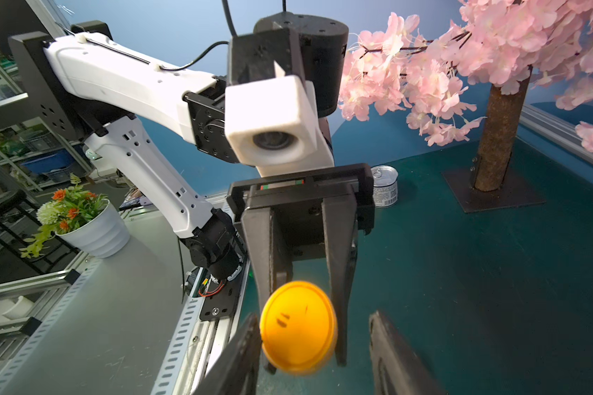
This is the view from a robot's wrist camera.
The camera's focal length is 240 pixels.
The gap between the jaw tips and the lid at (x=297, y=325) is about 6 mm.
